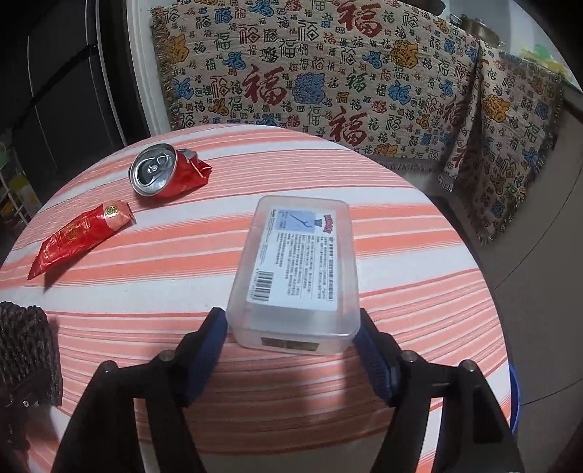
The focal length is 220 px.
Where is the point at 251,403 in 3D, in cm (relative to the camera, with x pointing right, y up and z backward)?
(-1.8, -7.5, -9.3)

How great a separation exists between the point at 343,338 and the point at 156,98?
0.73 metres

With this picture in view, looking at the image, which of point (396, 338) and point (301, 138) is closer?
point (396, 338)

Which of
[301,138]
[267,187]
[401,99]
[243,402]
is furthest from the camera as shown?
[401,99]

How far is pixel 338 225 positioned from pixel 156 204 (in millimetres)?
173

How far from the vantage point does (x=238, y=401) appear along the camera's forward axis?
0.09 metres

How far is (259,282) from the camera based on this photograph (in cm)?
10.0

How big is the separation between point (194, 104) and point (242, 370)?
2.254 feet

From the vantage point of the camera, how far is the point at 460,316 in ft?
0.39

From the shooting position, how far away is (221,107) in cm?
53.4

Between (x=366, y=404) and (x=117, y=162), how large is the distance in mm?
418

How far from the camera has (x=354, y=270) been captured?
4.16 inches

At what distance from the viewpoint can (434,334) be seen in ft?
0.37

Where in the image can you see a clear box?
(295,269)

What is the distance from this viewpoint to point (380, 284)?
0.14 m

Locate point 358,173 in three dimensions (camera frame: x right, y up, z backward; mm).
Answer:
(76, 84, -222)

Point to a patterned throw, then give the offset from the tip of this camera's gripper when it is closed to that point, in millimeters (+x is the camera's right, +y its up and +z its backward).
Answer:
[328, 73], offset (108, 512, -322)

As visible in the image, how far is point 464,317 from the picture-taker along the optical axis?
0.389 ft

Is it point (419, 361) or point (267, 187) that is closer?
point (419, 361)
